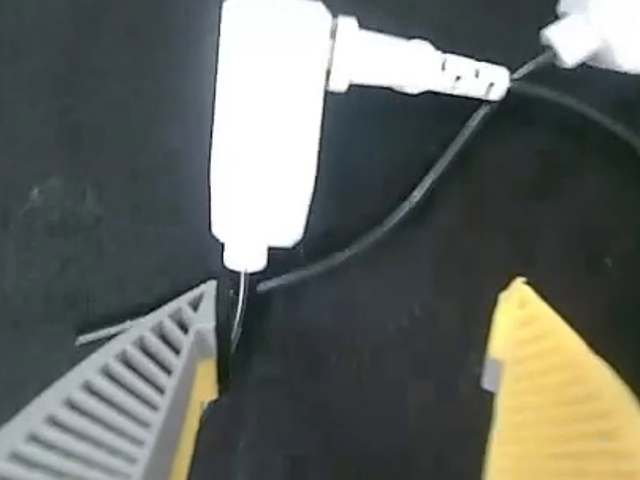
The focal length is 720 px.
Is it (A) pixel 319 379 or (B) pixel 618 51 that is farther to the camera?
(A) pixel 319 379

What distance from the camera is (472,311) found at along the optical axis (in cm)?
17.4

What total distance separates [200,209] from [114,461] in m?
0.08

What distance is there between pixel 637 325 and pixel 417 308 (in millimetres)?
52

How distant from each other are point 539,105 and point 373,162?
3.9 cm

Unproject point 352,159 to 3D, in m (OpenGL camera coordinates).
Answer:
(0.007, 0.018, -0.162)

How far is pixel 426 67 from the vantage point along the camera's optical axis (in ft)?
0.46

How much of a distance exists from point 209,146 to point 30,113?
4.0cm

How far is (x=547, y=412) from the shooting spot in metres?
0.10

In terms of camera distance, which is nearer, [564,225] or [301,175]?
[301,175]

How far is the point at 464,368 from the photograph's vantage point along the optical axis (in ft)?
0.58

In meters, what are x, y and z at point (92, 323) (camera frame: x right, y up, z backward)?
(-0.053, -0.020, -0.166)

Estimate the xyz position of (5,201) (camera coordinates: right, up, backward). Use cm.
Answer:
(-7.0, 0.8, -15.7)

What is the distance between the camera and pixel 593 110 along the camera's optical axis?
0.16m

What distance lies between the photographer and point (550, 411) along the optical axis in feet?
0.33

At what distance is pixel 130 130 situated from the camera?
0.15 m

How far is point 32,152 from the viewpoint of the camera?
6.07 inches

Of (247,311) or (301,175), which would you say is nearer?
(301,175)

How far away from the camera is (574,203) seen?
169mm

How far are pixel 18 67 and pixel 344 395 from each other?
106 mm
